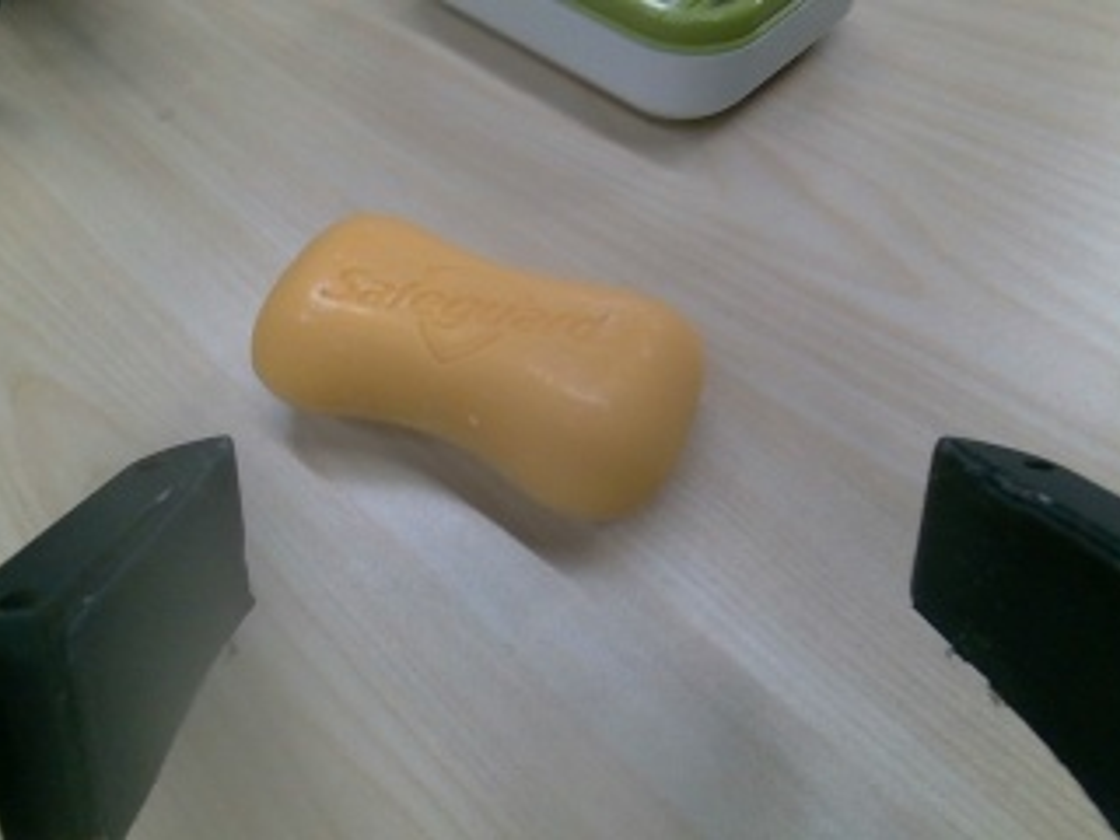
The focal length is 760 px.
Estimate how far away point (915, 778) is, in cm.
12.9
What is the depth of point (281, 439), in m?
0.170
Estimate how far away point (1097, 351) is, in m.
0.173
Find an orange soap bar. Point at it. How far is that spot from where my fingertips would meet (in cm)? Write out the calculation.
Where the fingertips would meet: at (570, 463), depth ≈ 11.2 cm
Orange soap bar: at (533, 365), depth ≈ 14.2 cm
Forward = object depth - fingertip depth = 14.2 - 11.2 = 3.0 cm
Right of the fingertips ≈ -0.4 cm
Down from the fingertips ≈ -1.7 cm
Total distance = √(forward² + right² + down²) = √(3.0² + (-0.4)² + (-1.7)²) = 3.5 cm
